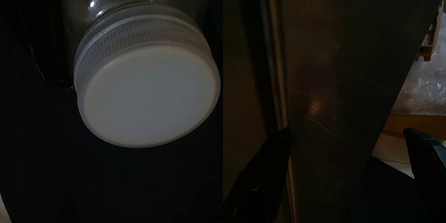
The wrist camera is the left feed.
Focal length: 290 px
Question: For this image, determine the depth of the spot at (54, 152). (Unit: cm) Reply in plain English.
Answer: Seen from the camera, the spot at (54, 152) lies at a depth of 69.7 centimeters.

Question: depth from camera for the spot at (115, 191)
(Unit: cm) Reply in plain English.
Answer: Relative to the camera, the spot at (115, 191) sits at a depth of 67.1 centimeters.

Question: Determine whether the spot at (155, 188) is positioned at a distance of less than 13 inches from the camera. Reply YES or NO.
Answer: NO

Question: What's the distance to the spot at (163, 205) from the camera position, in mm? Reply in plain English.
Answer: In camera coordinates, the spot at (163, 205) has a depth of 653 millimeters.

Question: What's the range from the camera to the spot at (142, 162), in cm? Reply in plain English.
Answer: Seen from the camera, the spot at (142, 162) lies at a depth of 65.9 centimeters.

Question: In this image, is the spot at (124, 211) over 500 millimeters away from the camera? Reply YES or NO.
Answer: YES

